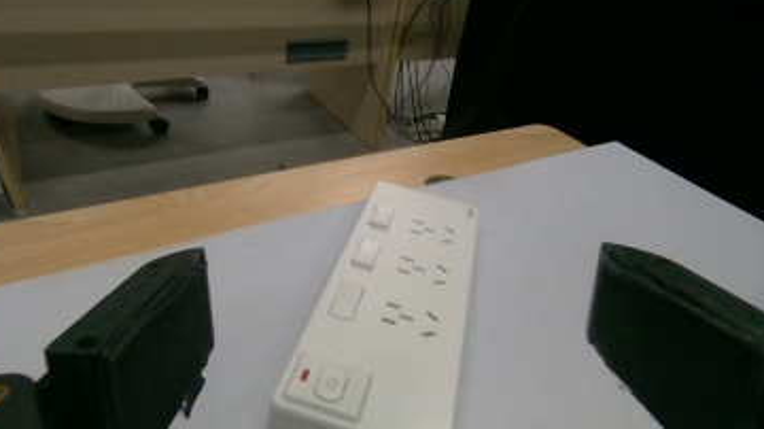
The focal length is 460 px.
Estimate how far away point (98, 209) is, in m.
0.374
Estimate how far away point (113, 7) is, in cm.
111.0
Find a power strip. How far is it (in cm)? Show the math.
Pixel: (385, 315)
Edges: (321, 300), (460, 368)
Span in the image = sqrt((460 - 321)^2 + (368 - 300)^2) = 155 px
Real span ≈ 8.5 cm
Distance from the camera = focal length * real span / span in the image = 460 * 8.5 / 155 = 25.2 cm
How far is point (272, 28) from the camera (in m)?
1.329
